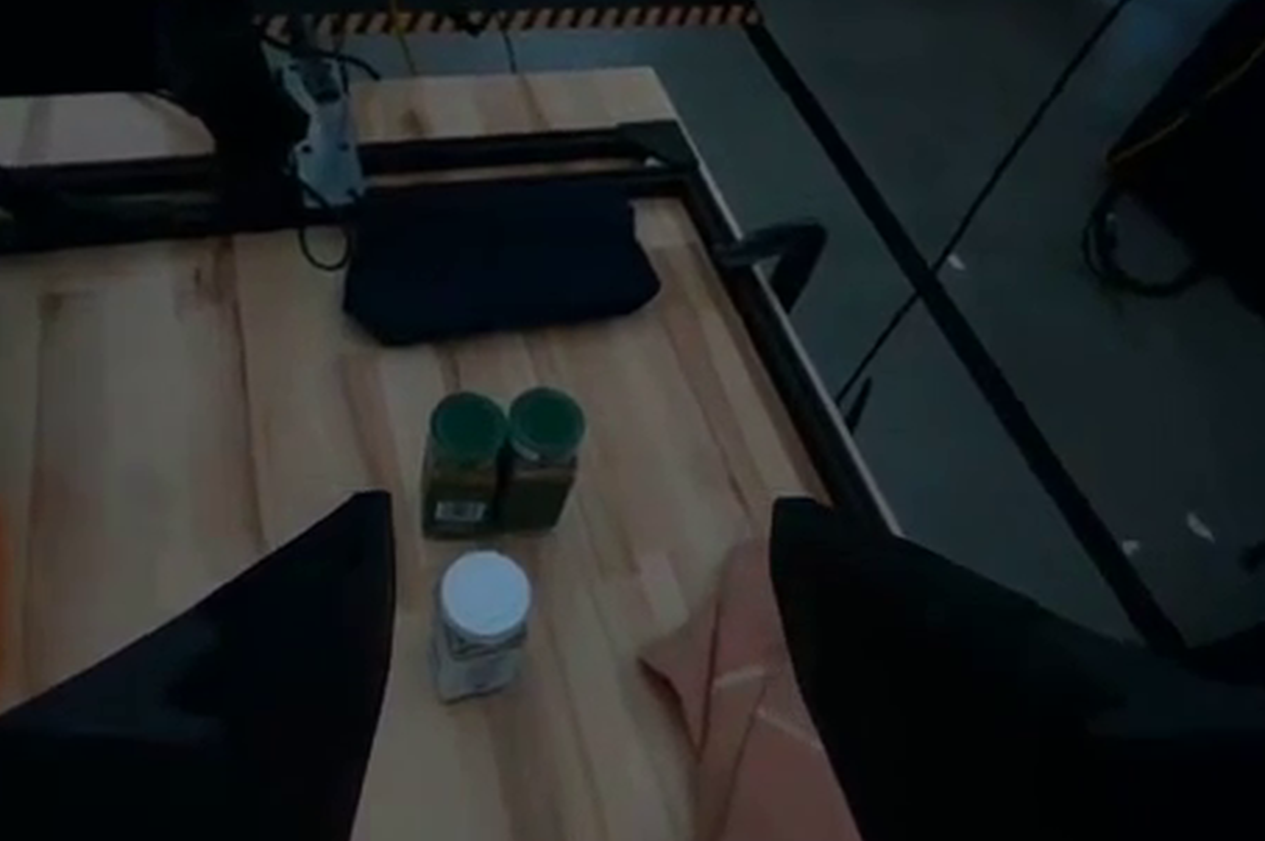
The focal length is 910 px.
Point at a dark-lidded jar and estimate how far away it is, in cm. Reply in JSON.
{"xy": [463, 444], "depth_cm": 51.0}
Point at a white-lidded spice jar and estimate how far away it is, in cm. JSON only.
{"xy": [483, 591], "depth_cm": 45.7}
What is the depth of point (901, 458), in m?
1.744
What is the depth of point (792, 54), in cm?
261.2
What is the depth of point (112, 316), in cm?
65.9
